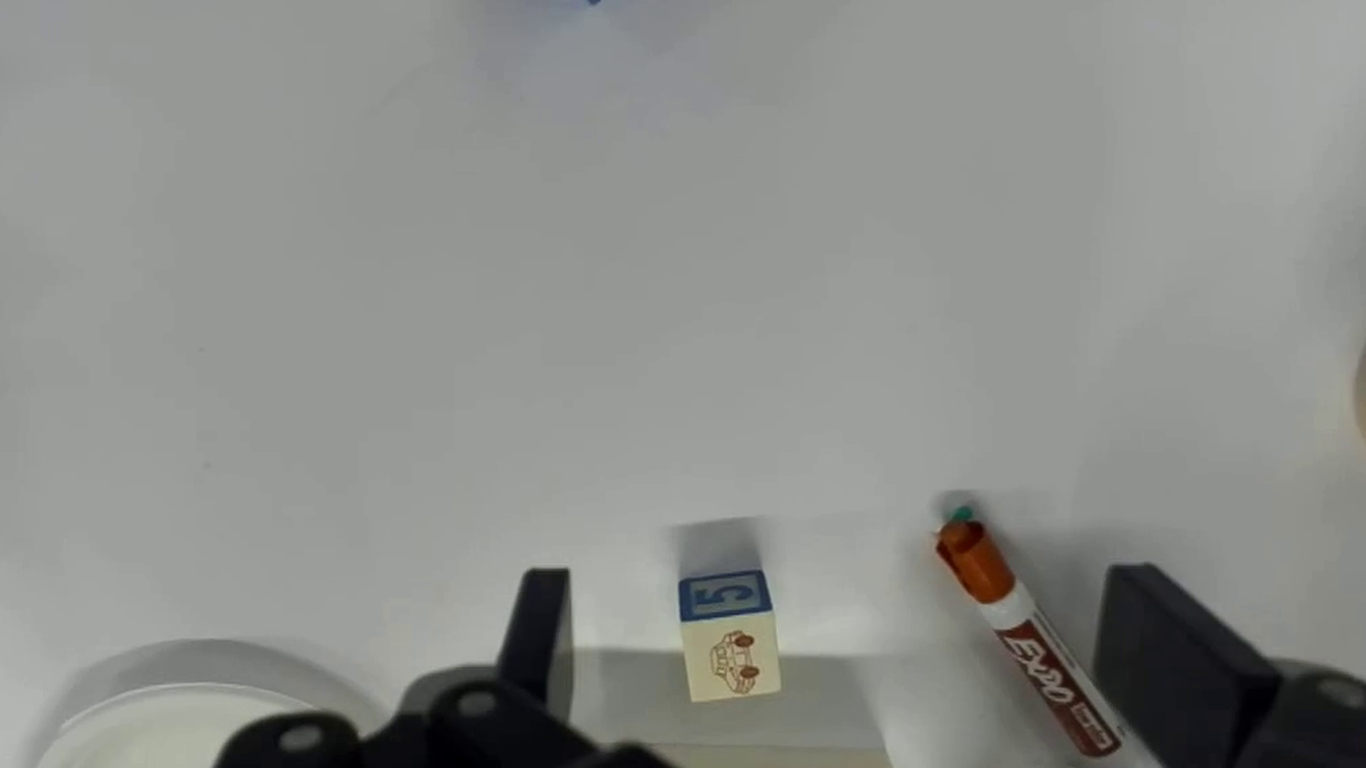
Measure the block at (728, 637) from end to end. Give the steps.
Physical size ≈ 4.1 cm
Edge pixels: (720, 573), (737, 697)
Apparent size = √((737 − 720)² + (697 − 573)²) = 125 px
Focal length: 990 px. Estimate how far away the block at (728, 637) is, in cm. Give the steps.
Distance from the camera = focal length × physical size ÷ apparent size = 990 × 4.1 ÷ 125 = 32.5 cm
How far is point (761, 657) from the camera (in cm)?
31.6
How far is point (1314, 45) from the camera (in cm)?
28.1
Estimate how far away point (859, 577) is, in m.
0.34
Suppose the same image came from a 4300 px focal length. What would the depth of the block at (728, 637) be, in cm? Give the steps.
Distance from the camera = focal length × physical size ÷ apparent size = 4300 × 4.1 ÷ 125 = 141.0 cm
